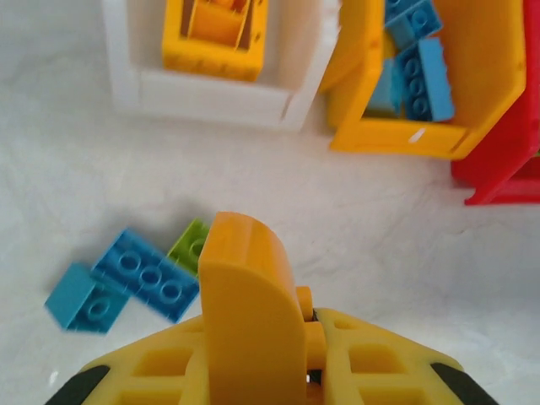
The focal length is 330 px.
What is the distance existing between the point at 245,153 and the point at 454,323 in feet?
0.804

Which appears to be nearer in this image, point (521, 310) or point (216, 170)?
point (216, 170)

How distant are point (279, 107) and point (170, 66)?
0.076m

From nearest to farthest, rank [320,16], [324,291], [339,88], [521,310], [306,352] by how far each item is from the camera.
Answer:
[306,352], [320,16], [339,88], [324,291], [521,310]

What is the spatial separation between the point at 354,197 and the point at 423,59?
0.118 meters

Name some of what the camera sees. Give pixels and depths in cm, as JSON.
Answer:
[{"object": "yellow-orange brick", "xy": [245, 287], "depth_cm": 5.6}, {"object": "white plastic bin", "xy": [211, 94], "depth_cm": 20.0}]

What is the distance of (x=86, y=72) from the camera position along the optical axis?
0.719 feet

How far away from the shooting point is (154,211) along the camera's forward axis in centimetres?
23.1

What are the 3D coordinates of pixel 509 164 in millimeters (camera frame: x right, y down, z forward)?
(177, -29, 238)

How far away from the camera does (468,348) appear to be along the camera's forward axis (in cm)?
30.5

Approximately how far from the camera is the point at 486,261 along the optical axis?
0.312m

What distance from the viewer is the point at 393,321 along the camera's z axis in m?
0.283

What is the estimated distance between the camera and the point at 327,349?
6.6 cm

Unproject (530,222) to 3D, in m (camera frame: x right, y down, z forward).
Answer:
(0.265, 0.019, 0.327)

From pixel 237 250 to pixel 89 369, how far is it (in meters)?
0.035

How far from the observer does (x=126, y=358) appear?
0.209 feet

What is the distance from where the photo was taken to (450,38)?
0.263 meters

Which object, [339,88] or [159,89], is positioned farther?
[339,88]
